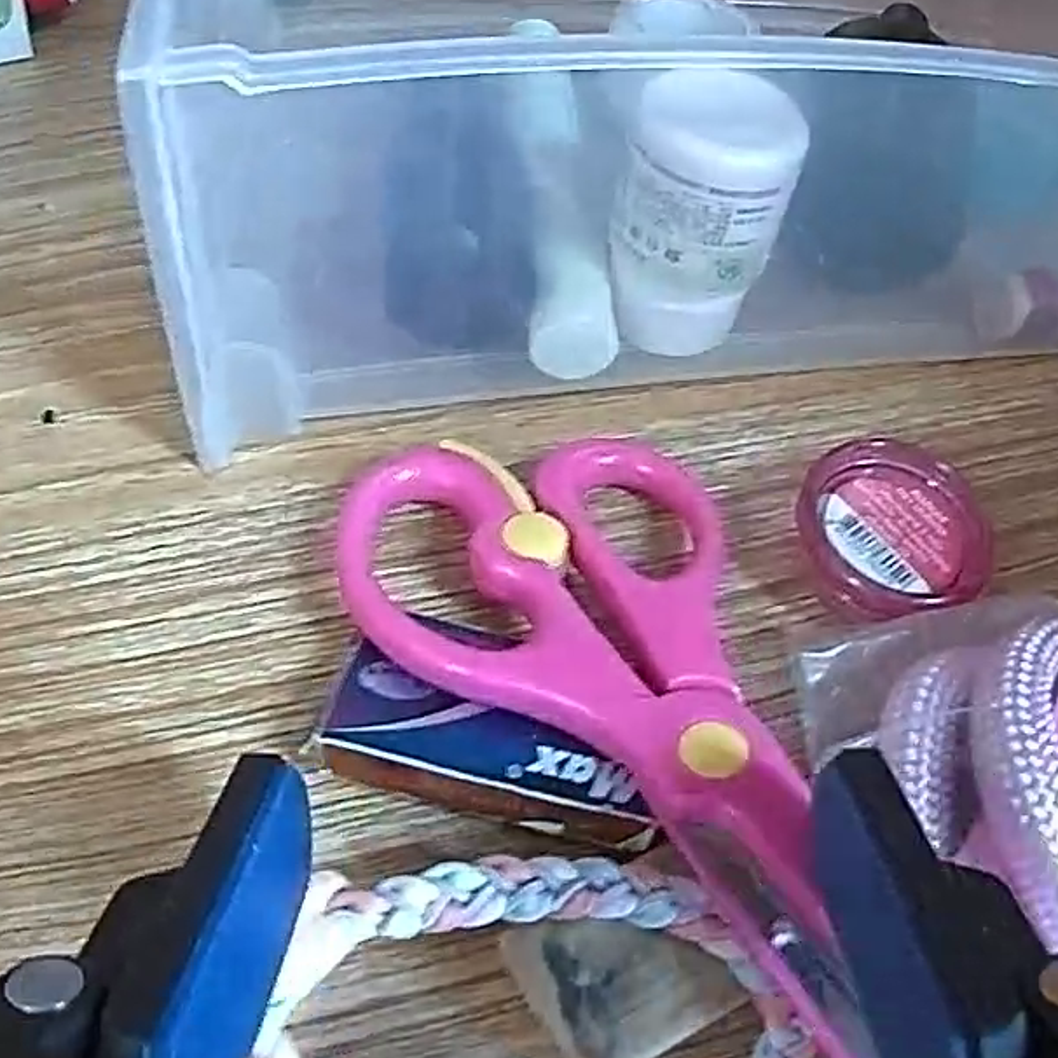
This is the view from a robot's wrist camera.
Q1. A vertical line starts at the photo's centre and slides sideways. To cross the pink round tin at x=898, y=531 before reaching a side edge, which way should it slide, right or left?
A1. right

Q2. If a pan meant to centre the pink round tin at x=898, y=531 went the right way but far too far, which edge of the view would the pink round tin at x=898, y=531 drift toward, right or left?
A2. left

